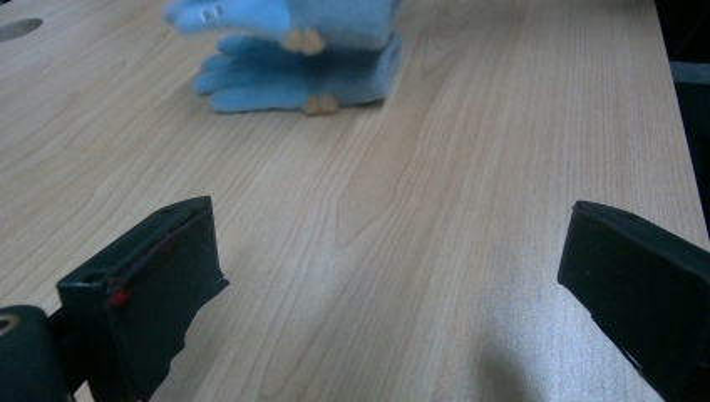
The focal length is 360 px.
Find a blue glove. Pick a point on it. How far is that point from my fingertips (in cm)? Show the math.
Where the fingertips would meet: pixel (386, 225), depth ≈ 11.4 cm
Blue glove: pixel (307, 24), depth ≈ 16.9 cm
Forward = object depth − fingertip depth = 16.9 − 11.4 = 5.5 cm
Right of the fingertips ≈ -3.2 cm
Down from the fingertips ≈ -9.0 cm
Distance = √(forward² + right² + down²) = √(5.5² + (-3.2)² + (-9.0)²) = 11.0 cm
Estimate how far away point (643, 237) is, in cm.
7.1
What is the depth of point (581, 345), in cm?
11.2
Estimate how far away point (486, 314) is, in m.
0.12
